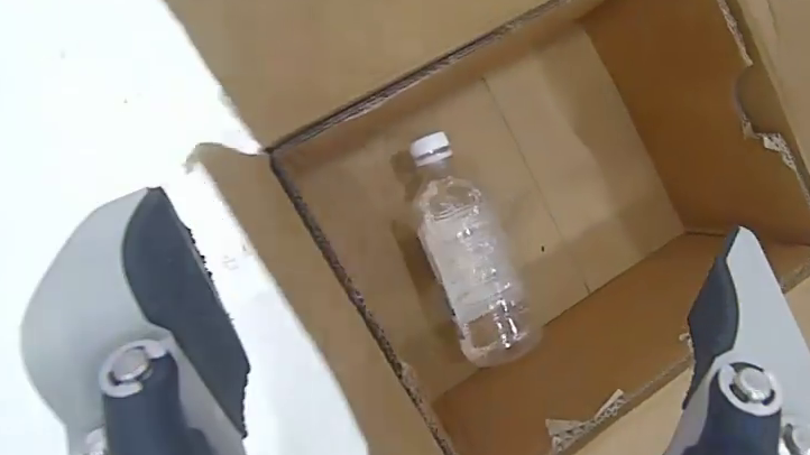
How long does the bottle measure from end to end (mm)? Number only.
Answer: 184
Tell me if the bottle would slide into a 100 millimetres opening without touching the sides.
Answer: yes
